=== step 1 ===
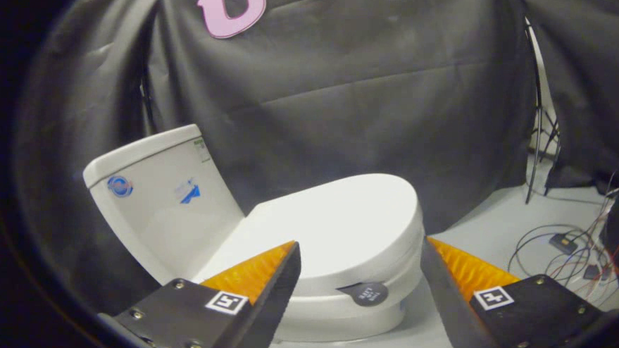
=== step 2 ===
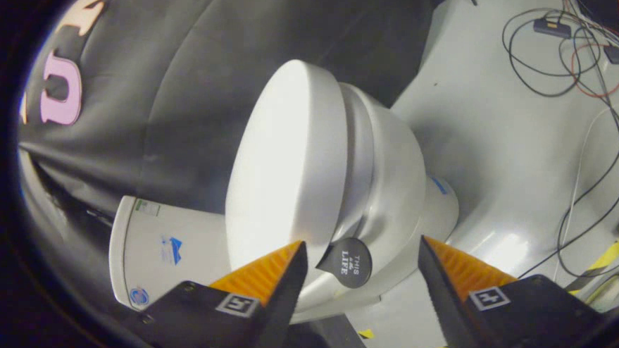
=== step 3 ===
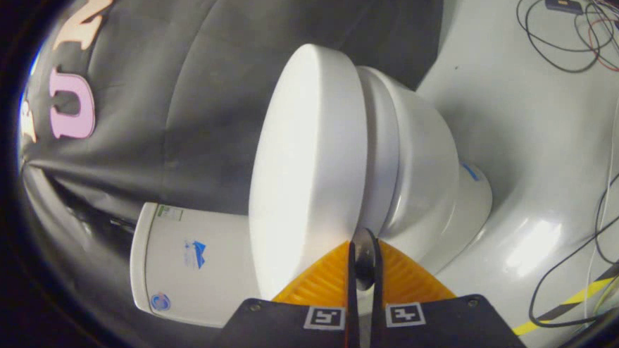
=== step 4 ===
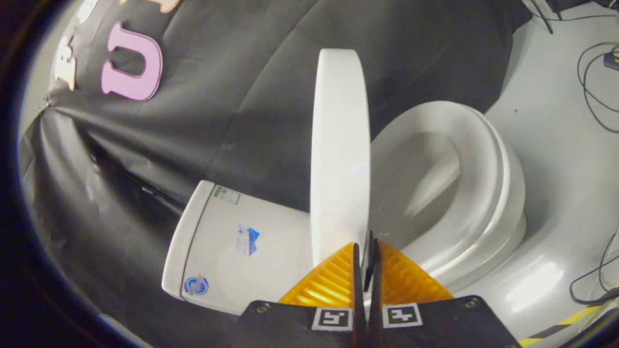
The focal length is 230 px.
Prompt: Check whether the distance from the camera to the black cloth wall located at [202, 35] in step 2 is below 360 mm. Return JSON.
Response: {"estimate": false}

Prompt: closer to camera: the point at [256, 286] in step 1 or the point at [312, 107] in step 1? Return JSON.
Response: {"estimate": "point at [256, 286] in step 1"}

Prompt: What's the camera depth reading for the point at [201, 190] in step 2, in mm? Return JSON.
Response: {"estimate_mm": 827}

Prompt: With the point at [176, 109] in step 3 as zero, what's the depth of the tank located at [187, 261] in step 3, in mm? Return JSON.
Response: {"estimate_mm": -179}

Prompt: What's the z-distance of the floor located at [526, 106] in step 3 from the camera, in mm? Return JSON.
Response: {"estimate_mm": 344}

